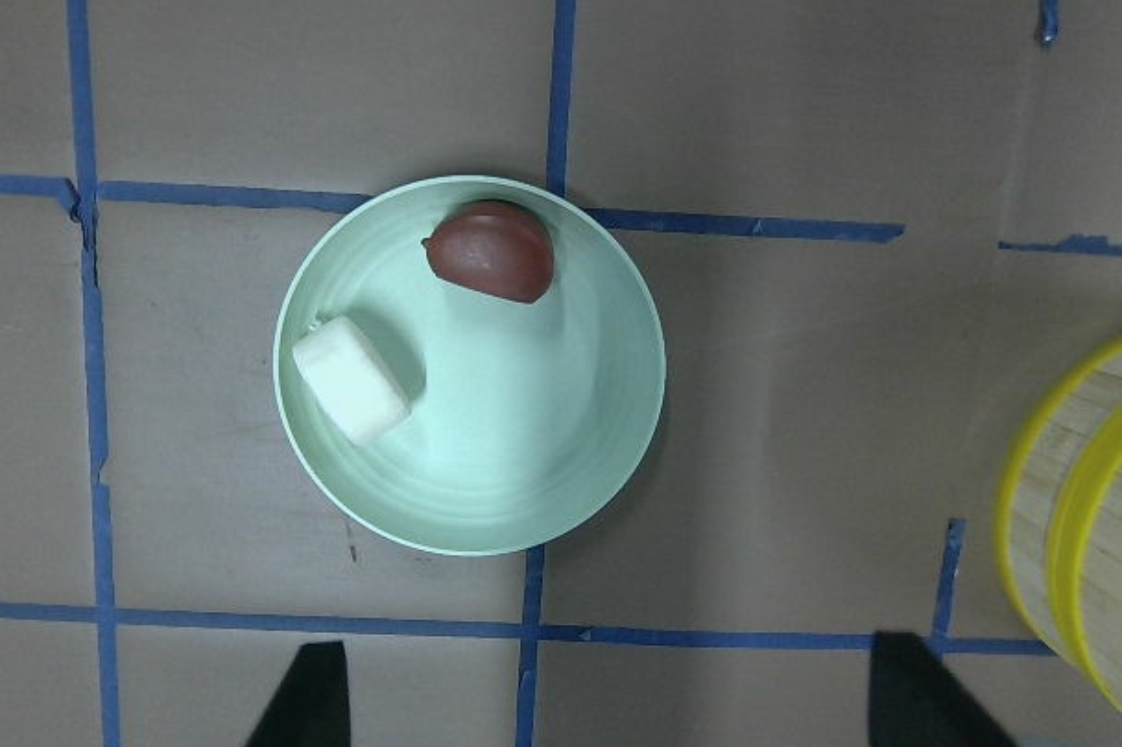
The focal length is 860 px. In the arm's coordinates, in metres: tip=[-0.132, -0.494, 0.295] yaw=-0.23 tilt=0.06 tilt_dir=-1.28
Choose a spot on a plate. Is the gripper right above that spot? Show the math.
Plate: at (537, 397)
Where the gripper would land: (546, 369)
Error right in the picture ≈ -0.005 m
Error up in the picture ≈ -0.015 m
Picture right, in the arm's axes = (cos(yaw), sin(yaw)) = (cos(-0.23), sin(-0.23)) = (0.974, -0.228)
Picture up, in the arm's axes = (-sin(yaw), cos(yaw)) = (0.228, 0.974)
Move = error right × picture right + error up × picture up = -0.005 × (0.974, -0.228) + (-0.015) × (0.228, 0.974) = (-0.008, -0.013) m
New position = tip + move = (-0.132, -0.494) + (-0.008, -0.013) = (-0.140, -0.507) m
Length of the move = √((-0.008)² + (-0.013)²) = 0.015 m
Lined up (within 0.02 m)? 0.015 < 0.02, so yes
